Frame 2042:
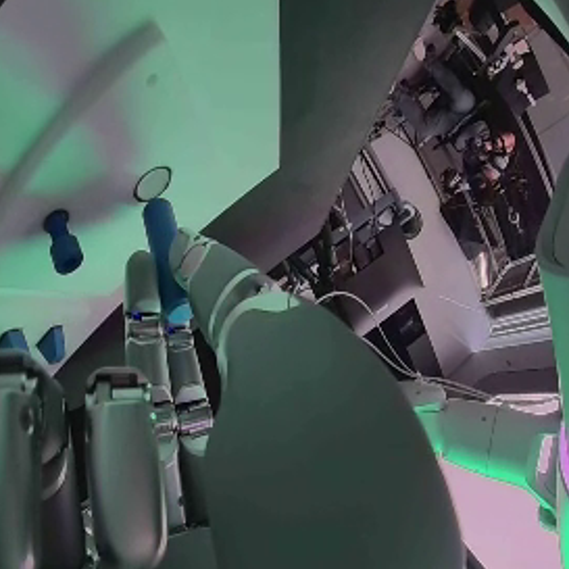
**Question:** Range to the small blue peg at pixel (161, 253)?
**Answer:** 0.125 meters.

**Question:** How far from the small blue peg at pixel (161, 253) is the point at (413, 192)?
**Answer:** 3.257 meters.

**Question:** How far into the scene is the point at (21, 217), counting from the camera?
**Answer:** 0.078 meters.

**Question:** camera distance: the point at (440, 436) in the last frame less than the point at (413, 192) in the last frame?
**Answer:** Yes.

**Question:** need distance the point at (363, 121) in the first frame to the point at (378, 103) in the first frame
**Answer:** 0.024 meters.

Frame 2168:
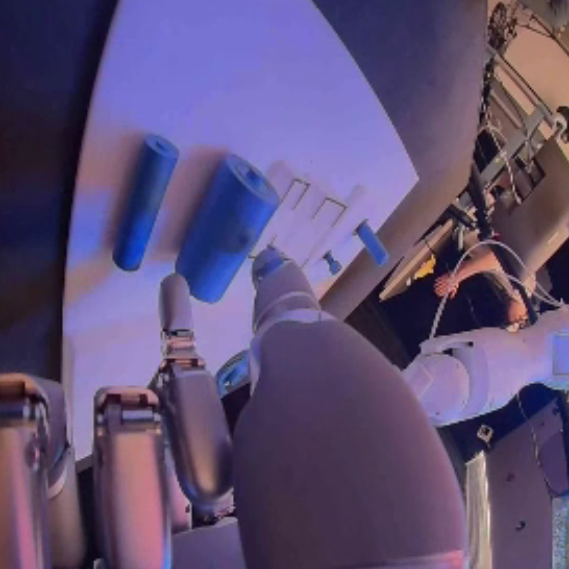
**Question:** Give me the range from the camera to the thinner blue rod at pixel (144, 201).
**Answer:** 0.098 meters.

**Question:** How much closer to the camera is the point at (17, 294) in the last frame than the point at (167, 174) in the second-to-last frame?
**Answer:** 0.043 meters.

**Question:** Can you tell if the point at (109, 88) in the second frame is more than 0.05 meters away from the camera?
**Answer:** Yes.

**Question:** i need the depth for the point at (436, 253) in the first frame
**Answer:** 2.890 meters.

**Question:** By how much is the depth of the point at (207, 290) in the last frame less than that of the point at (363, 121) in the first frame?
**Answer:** 0.134 meters.

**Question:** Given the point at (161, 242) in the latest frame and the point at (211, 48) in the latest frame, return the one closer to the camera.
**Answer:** The point at (211, 48) in the latest frame.

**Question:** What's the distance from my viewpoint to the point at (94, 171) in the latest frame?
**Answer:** 0.089 meters.

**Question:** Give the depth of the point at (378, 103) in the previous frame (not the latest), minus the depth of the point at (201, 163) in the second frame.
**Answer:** 0.130 meters.

